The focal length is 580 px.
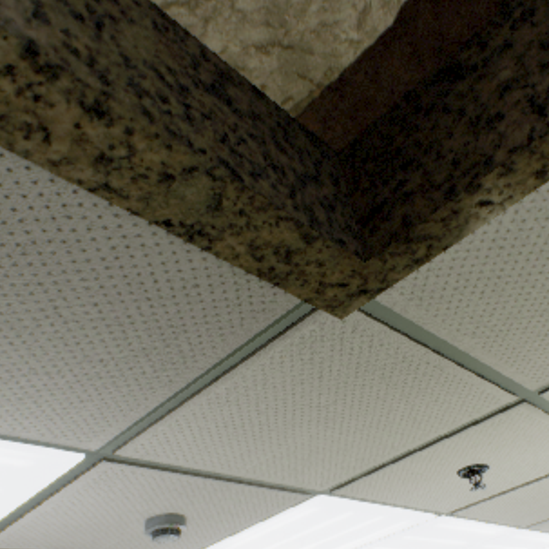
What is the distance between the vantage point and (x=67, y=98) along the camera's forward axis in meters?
0.81

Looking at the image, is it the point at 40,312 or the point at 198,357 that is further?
the point at 198,357

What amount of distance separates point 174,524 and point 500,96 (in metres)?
1.99

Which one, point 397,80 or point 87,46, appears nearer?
point 87,46

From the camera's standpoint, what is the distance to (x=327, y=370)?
1560 millimetres

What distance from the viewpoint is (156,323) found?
1.32 meters

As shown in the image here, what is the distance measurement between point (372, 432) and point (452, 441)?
15.3 inches

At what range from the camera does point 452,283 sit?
132cm

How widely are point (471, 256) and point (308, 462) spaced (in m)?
1.14

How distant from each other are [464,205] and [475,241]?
23 cm

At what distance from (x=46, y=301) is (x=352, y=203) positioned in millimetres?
636

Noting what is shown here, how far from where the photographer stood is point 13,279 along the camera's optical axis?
1.17m

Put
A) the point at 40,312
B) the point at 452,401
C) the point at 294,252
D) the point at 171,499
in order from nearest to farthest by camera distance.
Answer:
1. the point at 294,252
2. the point at 40,312
3. the point at 452,401
4. the point at 171,499

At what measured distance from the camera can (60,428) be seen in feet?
5.37

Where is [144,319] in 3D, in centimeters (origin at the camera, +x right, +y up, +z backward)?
(-27, -11, -131)

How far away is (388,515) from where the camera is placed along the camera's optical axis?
2777mm

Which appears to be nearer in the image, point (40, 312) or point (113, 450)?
point (40, 312)

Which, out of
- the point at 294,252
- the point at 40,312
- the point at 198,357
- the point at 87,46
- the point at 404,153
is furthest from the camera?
the point at 198,357

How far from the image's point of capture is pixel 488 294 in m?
1.37

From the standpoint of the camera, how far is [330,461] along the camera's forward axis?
6.82 feet

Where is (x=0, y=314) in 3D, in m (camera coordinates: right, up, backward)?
(-0.53, -0.09, -1.24)

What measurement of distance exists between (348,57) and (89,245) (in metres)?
0.58

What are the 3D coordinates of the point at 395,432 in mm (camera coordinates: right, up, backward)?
(429, -557, -1945)
